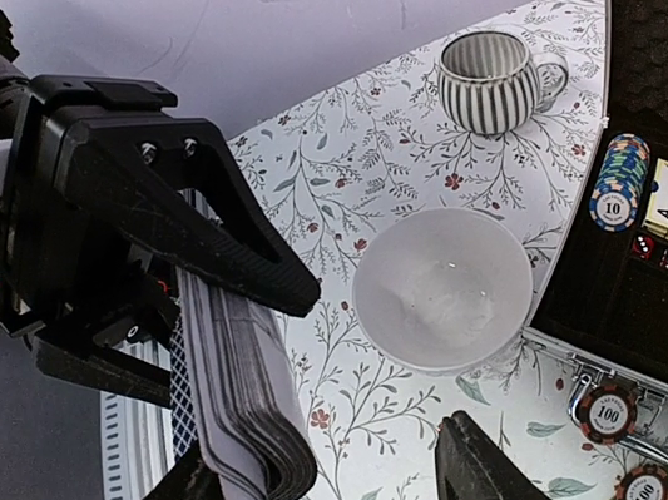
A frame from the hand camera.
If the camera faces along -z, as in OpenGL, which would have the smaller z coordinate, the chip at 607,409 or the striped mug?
the striped mug
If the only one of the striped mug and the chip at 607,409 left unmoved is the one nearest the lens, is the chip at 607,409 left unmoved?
yes
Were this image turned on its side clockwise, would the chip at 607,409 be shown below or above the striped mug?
below
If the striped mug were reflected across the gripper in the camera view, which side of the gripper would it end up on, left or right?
left
